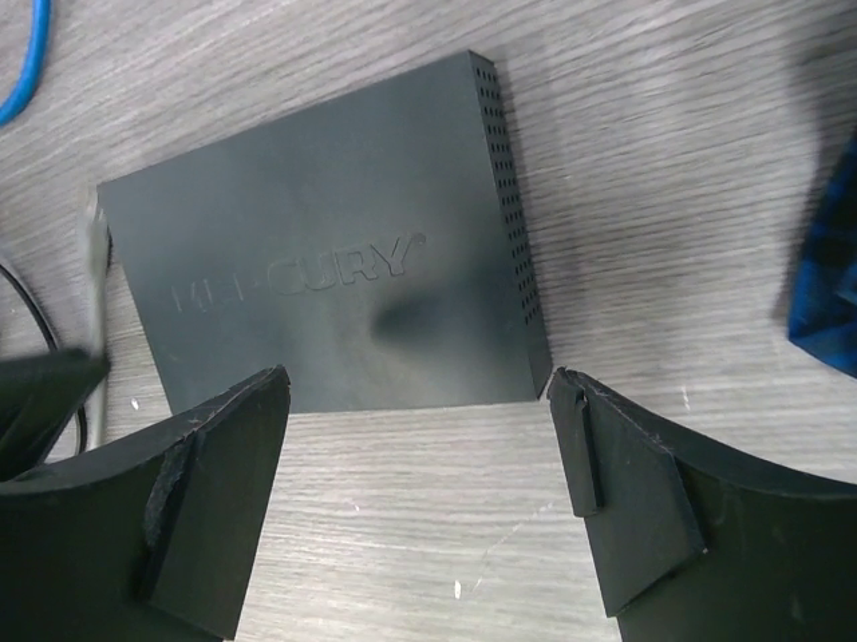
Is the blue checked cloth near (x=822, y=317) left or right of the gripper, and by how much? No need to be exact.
0.10m to the right
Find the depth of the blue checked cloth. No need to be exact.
0.13m
